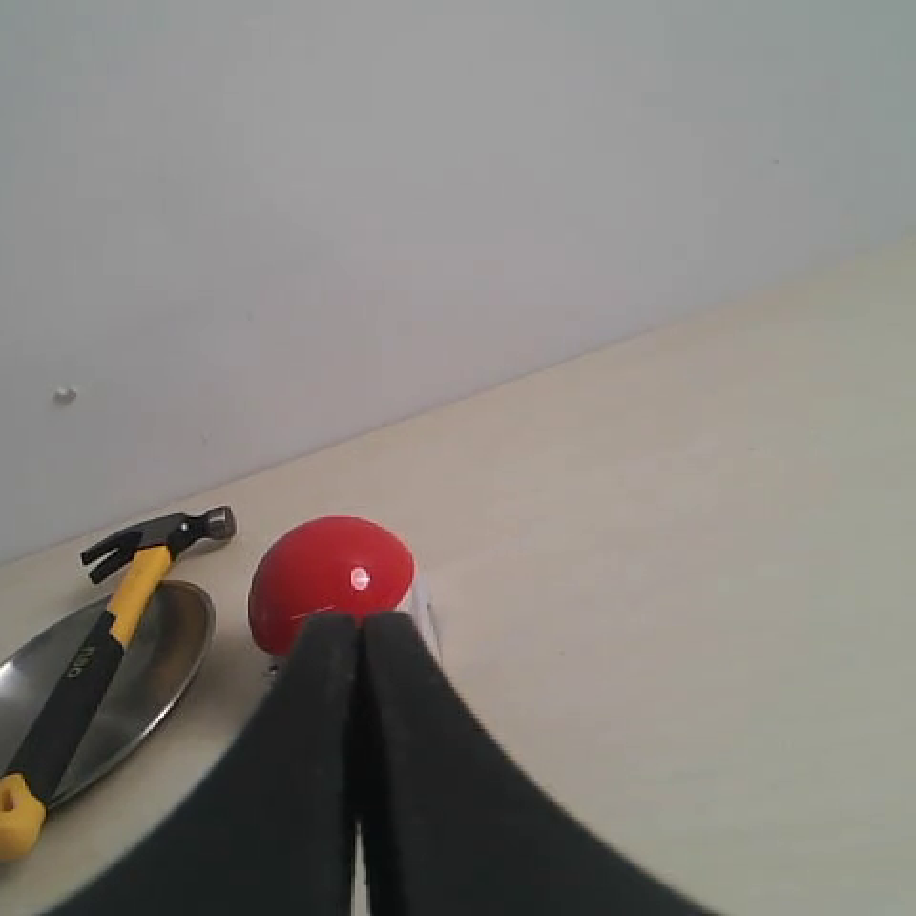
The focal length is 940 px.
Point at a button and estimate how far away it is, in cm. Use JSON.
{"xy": [329, 569], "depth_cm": 46.1}
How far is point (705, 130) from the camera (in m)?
0.60
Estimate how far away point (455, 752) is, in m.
0.08
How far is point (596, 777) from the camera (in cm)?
36.2
